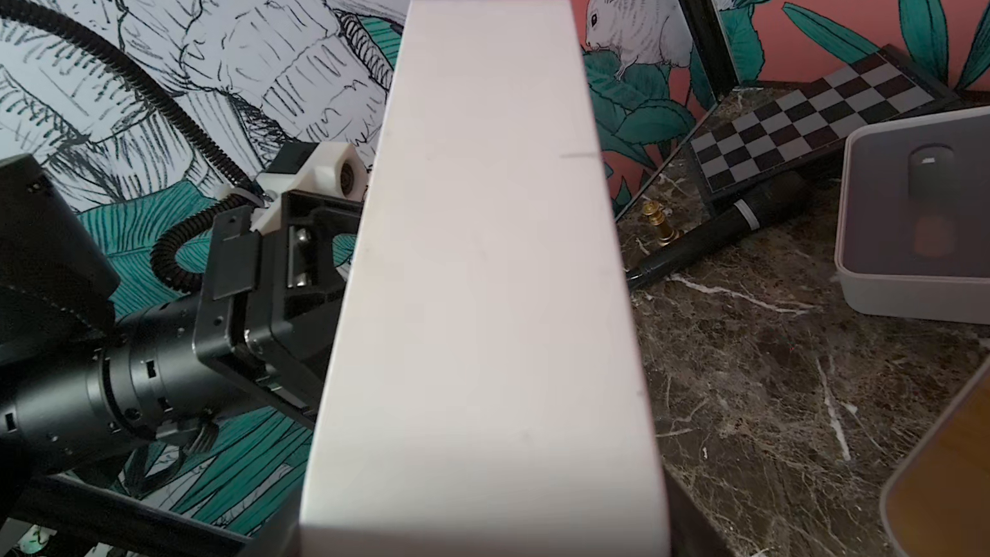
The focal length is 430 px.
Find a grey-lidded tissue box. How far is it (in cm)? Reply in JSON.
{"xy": [944, 246], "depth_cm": 35.7}
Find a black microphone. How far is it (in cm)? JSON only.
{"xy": [776, 197], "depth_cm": 48.9}
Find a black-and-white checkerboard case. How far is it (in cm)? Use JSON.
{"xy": [797, 128], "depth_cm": 52.6}
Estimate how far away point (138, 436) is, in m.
0.171
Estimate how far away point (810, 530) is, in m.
0.340
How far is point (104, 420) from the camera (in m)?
0.168
